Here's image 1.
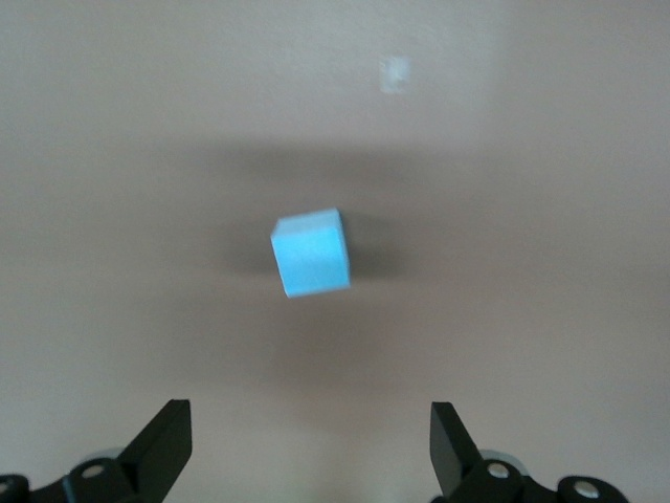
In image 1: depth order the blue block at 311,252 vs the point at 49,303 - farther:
The point at 49,303
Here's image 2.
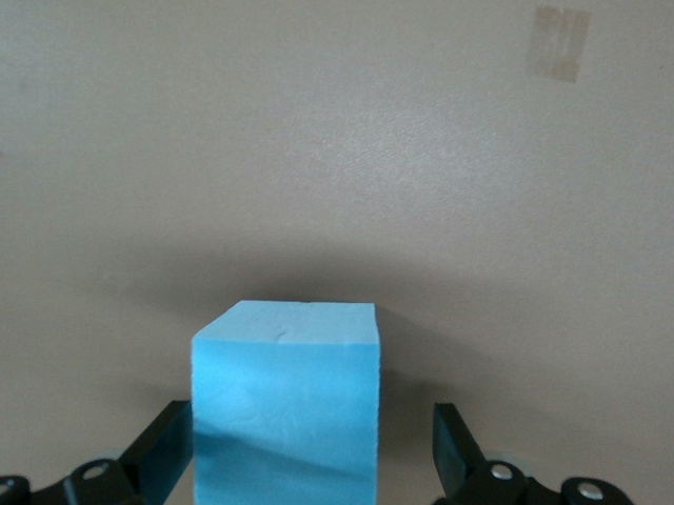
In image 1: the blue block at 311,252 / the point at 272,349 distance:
17.0 cm
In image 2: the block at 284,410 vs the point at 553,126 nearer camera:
The block at 284,410
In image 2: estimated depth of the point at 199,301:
18.8 cm
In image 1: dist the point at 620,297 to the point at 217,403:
49.8 cm
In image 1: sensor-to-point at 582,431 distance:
52.8 cm
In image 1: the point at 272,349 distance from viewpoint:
48.5 cm
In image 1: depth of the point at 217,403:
51.7 cm
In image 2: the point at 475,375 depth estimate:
18.7 cm
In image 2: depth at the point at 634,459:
18.8 cm
